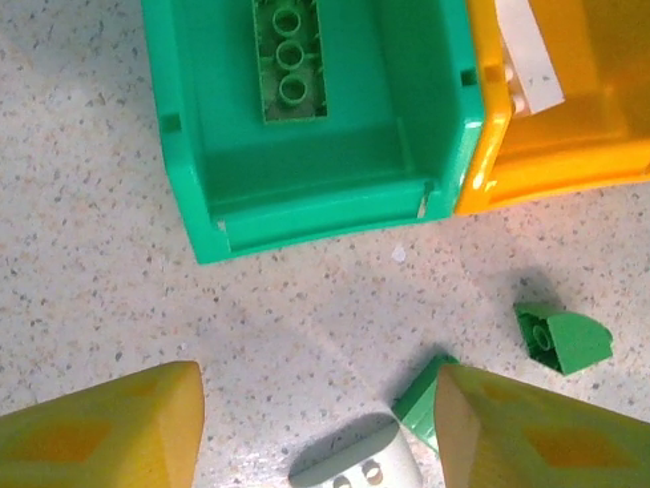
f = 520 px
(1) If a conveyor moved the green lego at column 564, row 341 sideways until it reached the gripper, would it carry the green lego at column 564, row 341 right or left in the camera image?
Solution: left
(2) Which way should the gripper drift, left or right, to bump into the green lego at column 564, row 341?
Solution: right
